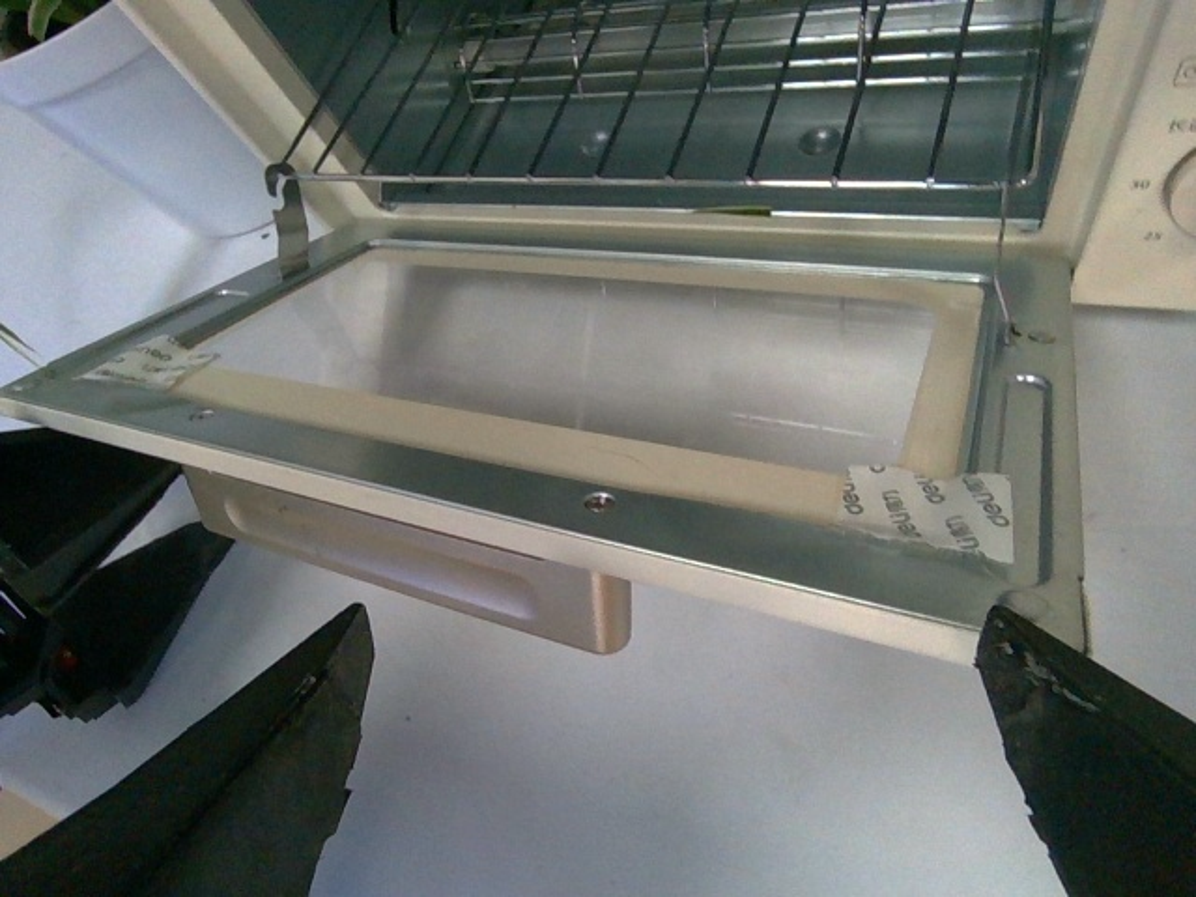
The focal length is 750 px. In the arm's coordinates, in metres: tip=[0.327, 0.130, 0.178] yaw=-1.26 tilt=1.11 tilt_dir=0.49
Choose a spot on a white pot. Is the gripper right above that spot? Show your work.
White pot: at (98, 83)
Going straight down, the gripper lands at: (786, 784)
Offset right in the picture ≈ -0.249 m
Offset up in the picture ≈ 0.277 m
Picture right, in the arm's axes = (cos(yaw), sin(yaw)) = (cos(-1.26), sin(-1.26)) = (0.306, -0.952)
Picture up, in the arm's axes = (-sin(yaw), cos(yaw)) = (0.952, 0.306)
Move = offset right × picture right + offset up × picture up = -0.249 × (0.306, -0.952) + 0.277 × (0.952, 0.306) = (0.188, 0.322) m
Goal = tip + move = (0.327, 0.130) + (0.188, 0.322) = (0.515, 0.452) m
Length of the move = √(0.188² + 0.322²) = 0.373 m
Lined up (within 0.02 m)? 0.373 ≥ 0.02, so no
